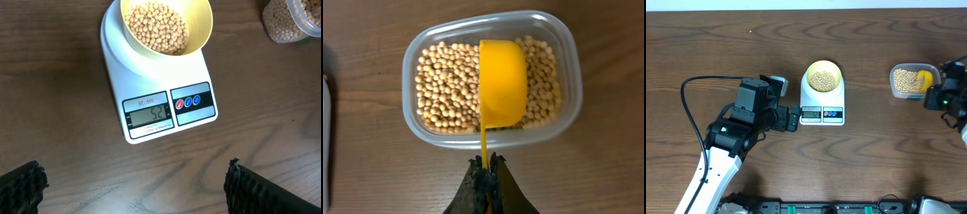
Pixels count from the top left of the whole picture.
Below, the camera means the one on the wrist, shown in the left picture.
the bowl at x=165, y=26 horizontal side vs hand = right
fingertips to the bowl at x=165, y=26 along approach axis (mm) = 225
